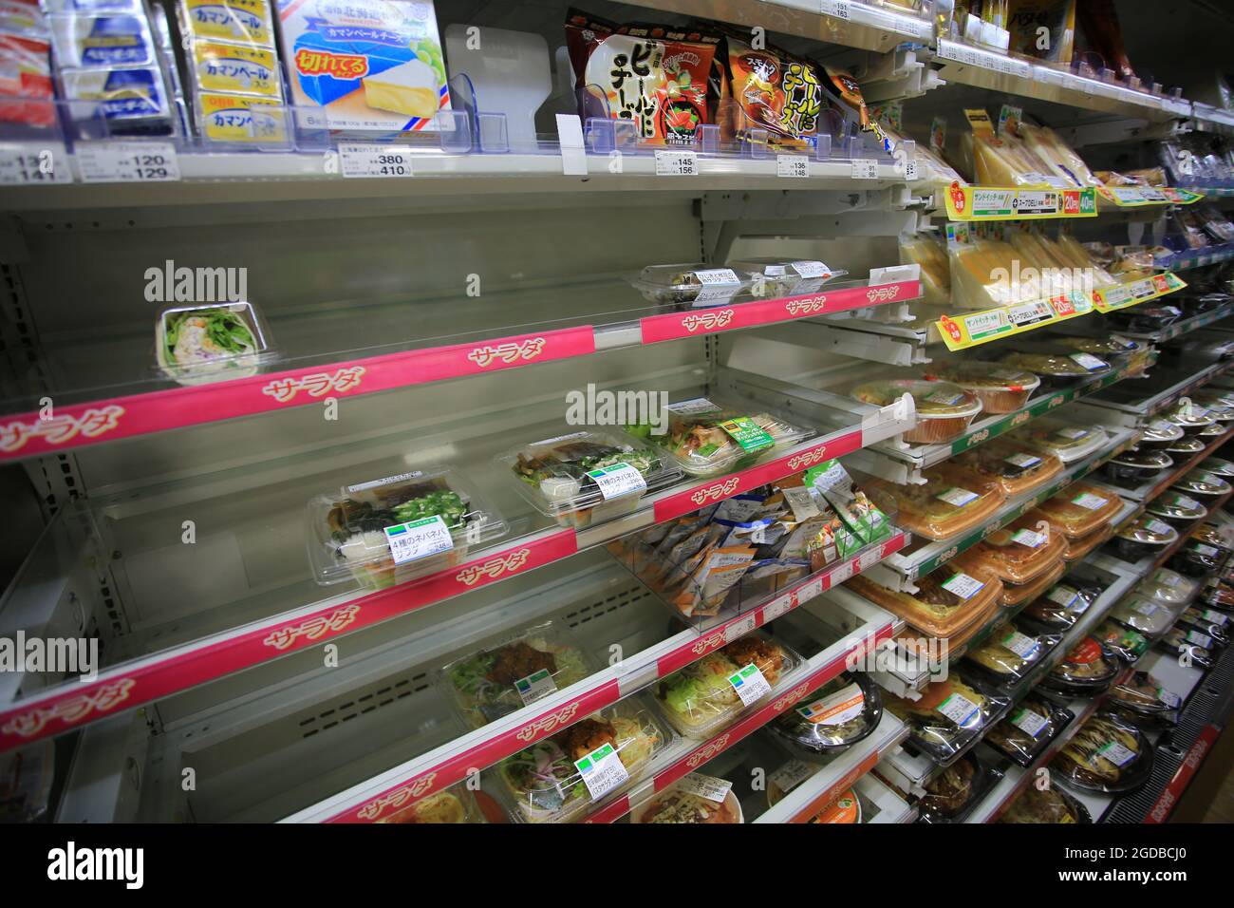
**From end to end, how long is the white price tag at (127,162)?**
63 millimetres.

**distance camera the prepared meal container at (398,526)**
Depth: 589 millimetres.

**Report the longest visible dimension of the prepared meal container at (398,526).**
That's around 174 millimetres.

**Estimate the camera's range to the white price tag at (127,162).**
Looks like 420 millimetres.

